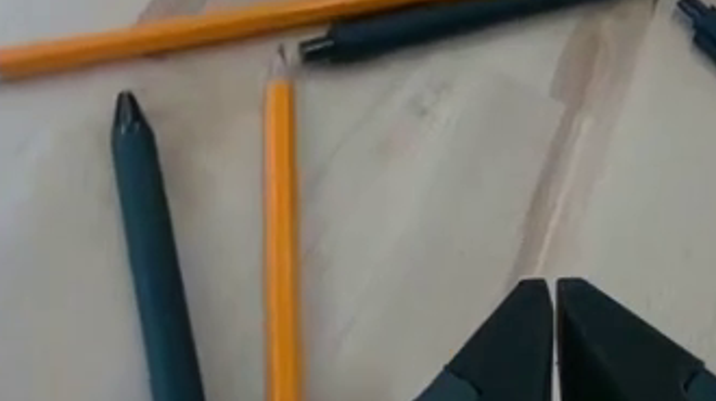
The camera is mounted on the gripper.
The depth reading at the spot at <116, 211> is 17.4 cm.
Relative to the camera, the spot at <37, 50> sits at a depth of 18.2 cm.
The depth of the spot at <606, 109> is 20.2 cm.
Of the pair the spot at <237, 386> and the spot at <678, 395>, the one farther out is the spot at <237, 386>.
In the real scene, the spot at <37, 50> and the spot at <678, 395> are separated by 16.7 cm, point to point.
